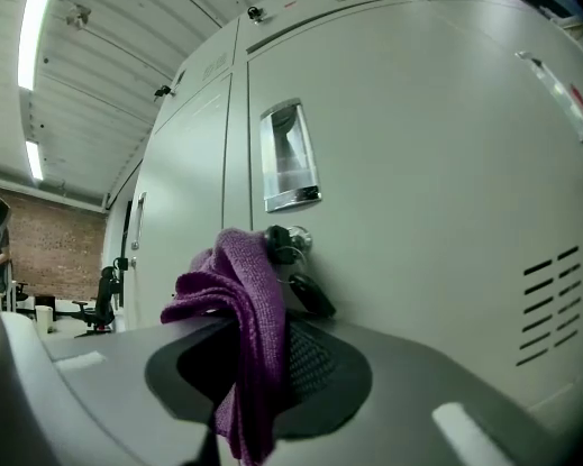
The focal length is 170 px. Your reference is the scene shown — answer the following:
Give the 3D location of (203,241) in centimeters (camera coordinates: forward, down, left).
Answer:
(15.1, 0.9, 8.4)

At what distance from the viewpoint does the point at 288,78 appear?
0.14 m

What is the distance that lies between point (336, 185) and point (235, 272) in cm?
8.3

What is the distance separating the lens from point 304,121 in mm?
126

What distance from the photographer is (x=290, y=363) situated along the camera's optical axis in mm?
84

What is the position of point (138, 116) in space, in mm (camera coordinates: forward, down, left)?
(1289, -1438, 1804)

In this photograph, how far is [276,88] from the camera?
14.6 cm

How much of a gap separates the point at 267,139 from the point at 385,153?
0.316 feet

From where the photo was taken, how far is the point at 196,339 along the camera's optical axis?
0.06 m

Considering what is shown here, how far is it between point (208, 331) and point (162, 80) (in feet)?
7.31

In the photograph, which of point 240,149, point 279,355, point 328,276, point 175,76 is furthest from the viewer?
point 175,76

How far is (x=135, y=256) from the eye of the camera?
21.9 cm

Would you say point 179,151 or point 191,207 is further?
point 179,151

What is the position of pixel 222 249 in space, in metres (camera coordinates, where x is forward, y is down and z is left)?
(0.093, 0.010, 0.039)

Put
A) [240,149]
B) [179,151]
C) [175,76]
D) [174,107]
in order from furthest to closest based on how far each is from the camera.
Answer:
[175,76], [174,107], [179,151], [240,149]

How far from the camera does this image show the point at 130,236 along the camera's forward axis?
242mm

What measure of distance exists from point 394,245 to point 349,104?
0.355ft

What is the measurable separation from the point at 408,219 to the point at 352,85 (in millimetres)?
117

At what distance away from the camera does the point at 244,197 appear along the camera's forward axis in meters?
0.14

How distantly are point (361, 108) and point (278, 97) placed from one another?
0.09m

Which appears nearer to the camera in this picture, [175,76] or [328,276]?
[328,276]

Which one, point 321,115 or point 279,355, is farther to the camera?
point 321,115

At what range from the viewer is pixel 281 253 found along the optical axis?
105 millimetres
